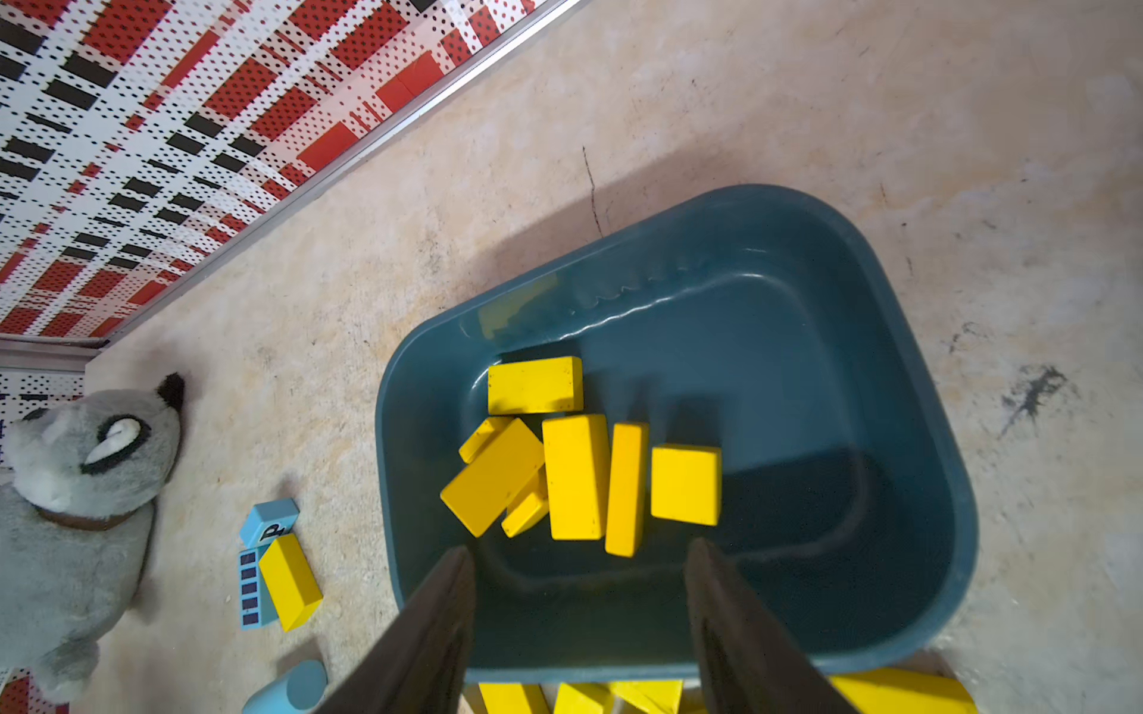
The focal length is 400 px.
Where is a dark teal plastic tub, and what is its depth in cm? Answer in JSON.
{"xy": [728, 316], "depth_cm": 21.5}
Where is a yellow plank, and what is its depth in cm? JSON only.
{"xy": [542, 385], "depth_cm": 24.0}
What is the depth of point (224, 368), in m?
0.41
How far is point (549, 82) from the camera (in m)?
0.29
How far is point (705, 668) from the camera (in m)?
0.08
